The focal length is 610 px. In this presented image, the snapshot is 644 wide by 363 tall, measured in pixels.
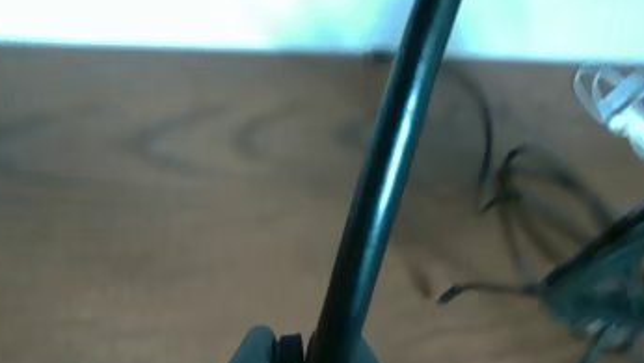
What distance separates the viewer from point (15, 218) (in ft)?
1.342

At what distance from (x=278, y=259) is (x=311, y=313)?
0.049 metres

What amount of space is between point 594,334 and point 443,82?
11.78 inches

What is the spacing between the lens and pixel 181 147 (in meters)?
0.494

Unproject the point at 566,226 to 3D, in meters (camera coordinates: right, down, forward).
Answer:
(0.259, 0.047, 0.651)

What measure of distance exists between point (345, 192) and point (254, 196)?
0.289ft

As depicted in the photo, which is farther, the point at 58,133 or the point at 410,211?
the point at 410,211

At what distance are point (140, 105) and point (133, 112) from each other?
10 mm

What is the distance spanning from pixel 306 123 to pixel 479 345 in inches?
9.71

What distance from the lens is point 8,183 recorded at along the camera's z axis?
0.418m

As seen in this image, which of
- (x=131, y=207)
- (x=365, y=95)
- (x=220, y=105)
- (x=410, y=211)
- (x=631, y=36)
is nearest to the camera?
(x=131, y=207)

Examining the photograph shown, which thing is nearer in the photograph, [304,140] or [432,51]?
[432,51]

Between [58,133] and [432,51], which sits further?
[58,133]

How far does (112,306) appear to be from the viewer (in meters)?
0.410

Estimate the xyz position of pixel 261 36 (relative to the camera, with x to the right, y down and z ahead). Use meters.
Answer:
(-0.058, -0.139, 0.570)

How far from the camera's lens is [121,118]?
0.482m

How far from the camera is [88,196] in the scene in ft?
1.440

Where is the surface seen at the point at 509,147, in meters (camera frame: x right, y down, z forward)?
(0.207, -0.038, 0.676)

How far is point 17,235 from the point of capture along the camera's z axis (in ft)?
1.327

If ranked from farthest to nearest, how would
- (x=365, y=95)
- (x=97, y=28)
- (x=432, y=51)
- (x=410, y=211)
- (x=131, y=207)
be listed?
(x=365, y=95) → (x=410, y=211) → (x=97, y=28) → (x=131, y=207) → (x=432, y=51)

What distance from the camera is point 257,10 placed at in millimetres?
536

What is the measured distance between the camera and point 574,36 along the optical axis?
2.506 feet

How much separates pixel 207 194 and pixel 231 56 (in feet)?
0.501
